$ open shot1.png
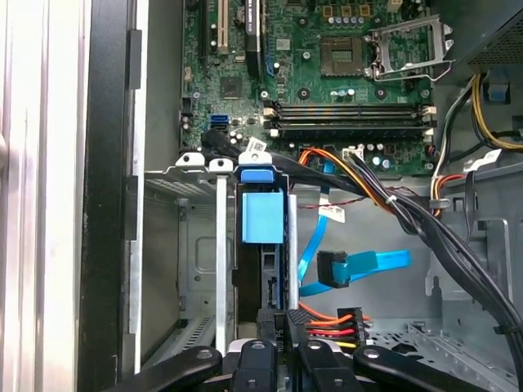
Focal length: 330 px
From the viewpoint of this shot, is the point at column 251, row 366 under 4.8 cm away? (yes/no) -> No.
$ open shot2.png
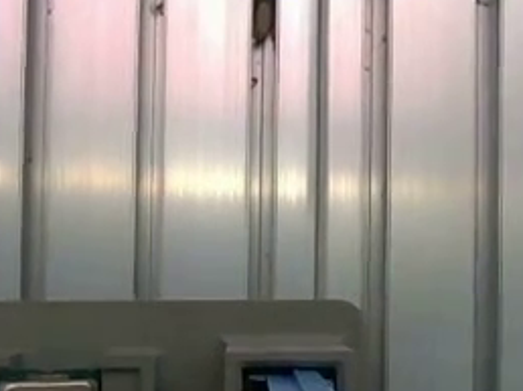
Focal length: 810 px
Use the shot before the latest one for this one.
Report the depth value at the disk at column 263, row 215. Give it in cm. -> About 16.7 cm.
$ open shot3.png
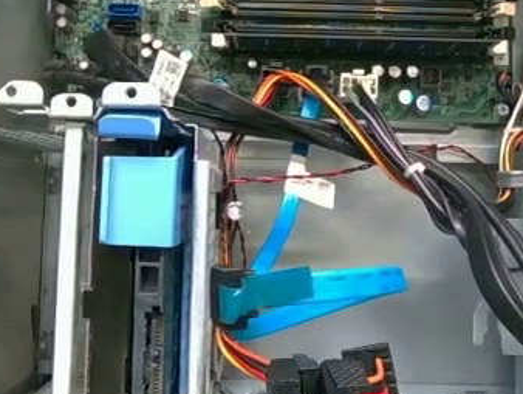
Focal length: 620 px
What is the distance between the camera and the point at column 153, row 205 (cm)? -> About 18.1 cm.
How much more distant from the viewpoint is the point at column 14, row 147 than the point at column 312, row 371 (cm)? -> About 12.8 cm.
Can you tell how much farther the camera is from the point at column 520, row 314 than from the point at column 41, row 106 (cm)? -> About 3.0 cm.
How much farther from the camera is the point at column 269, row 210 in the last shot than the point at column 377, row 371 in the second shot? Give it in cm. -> 5.3 cm.
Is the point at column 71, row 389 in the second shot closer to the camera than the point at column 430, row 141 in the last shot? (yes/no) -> Yes.
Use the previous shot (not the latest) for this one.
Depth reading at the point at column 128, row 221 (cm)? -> About 28.4 cm.
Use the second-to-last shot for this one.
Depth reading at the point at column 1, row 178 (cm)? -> About 28.6 cm.
